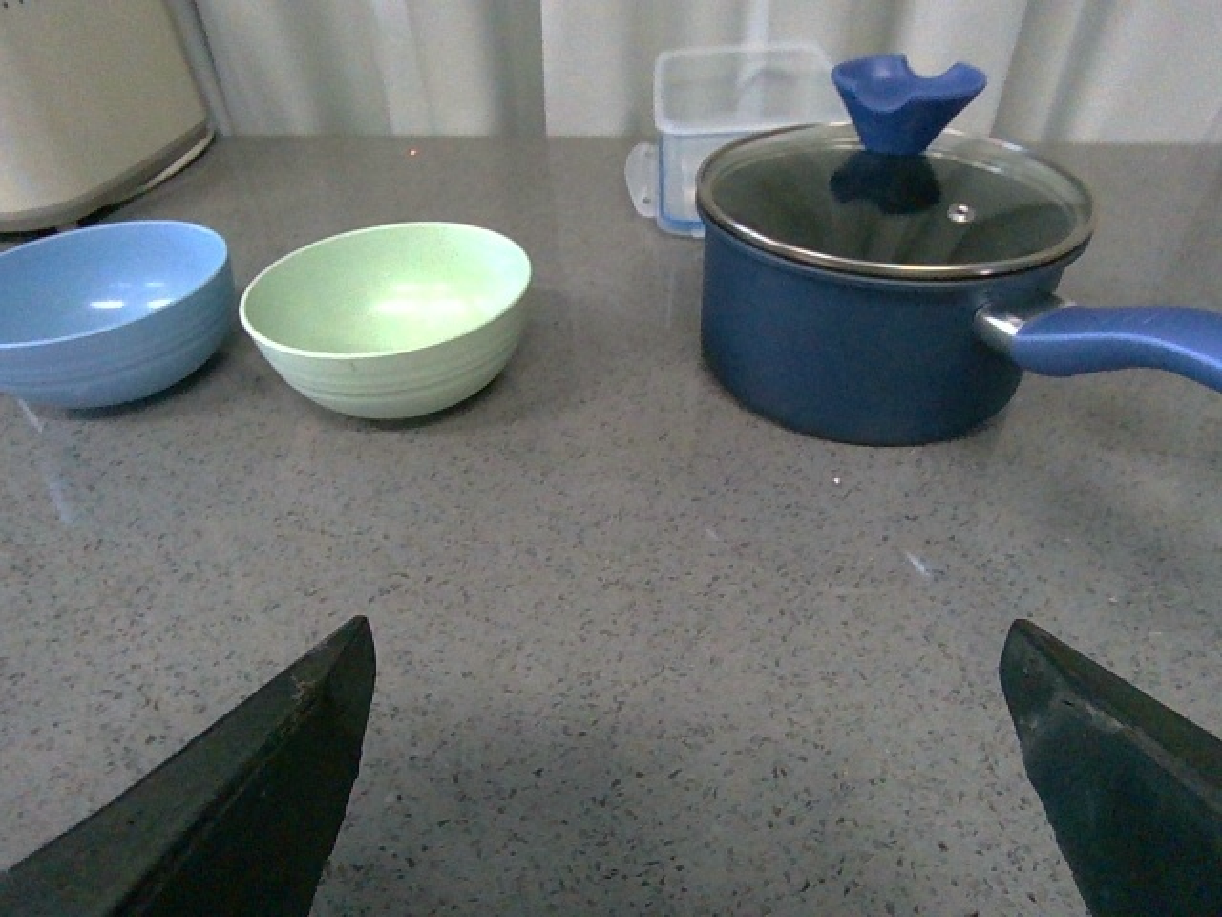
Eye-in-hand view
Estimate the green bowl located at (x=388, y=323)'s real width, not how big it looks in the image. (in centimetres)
12.2 cm.

